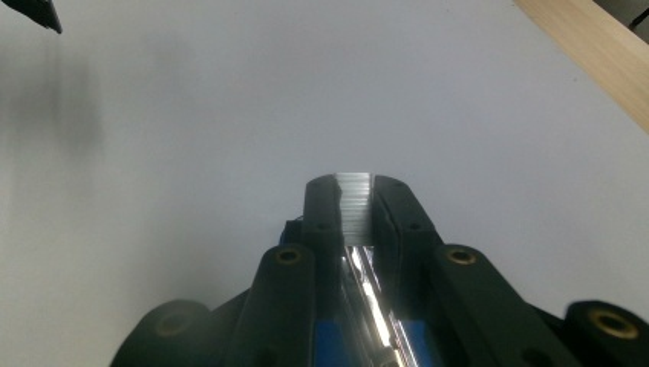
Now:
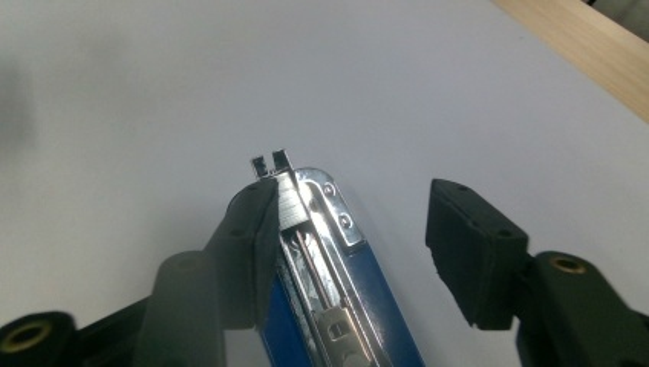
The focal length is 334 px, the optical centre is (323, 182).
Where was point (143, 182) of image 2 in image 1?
[201, 198]
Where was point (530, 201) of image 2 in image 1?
[565, 250]
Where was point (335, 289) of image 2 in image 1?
[385, 327]
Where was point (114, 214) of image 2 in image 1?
[174, 227]
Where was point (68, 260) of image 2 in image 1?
[134, 267]
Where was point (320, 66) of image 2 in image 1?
[369, 95]
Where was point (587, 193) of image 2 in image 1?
[622, 248]
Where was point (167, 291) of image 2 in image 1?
on the gripper
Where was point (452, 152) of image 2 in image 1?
[492, 194]
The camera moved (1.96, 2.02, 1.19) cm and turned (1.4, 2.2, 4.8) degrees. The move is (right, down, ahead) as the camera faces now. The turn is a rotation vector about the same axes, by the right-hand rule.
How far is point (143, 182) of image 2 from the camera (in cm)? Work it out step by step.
In image 1: (201, 198)
Lens distortion: small
With the camera's turn undone = (201, 198) rotated by (-1.4, -2.2, -4.8) degrees = (188, 217)
Disparity in x = 188 - 143 = 45 px
Pixels from centre = 188 - 323 = -135 px
Depth = (focal length * move right - pixels from centre * move ahead) / disparity = (334 * 1.96 - (-135) * 1.19) / 45 = (654.64 - (-160.65)) / 45 = 815.29 / 45 = 18.1 cm
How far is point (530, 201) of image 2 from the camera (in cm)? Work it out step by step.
In image 1: (565, 250)
Lens distortion: small
With the camera's turn undone = (565, 250) rotated by (-1.4, -2.2, -4.8) degrees = (552, 237)
Disparity in y = 237 - 201 = 36 px
Pixels from centre = 237 - 182 = 55 px
Depth = (focal length * move down - pixels from centre * move ahead) / disparity = (334 * 2.02 - 55 * 1.19) / 36 = (674.68 - 65.45) / 36 = 609.23 / 36 = 16.9 cm
